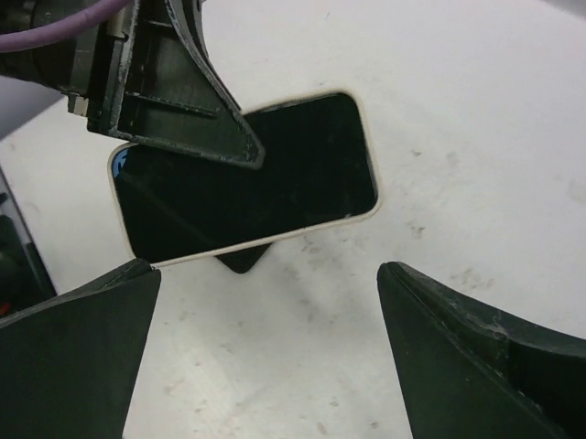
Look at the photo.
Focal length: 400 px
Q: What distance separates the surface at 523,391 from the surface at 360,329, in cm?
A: 32.0 cm
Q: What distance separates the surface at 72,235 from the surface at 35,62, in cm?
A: 32.3 cm
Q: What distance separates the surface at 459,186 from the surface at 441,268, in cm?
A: 9.5 cm
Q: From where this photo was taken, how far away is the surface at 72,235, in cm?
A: 48.2 cm
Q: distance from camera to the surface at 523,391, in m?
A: 0.067 m
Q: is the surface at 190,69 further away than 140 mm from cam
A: yes
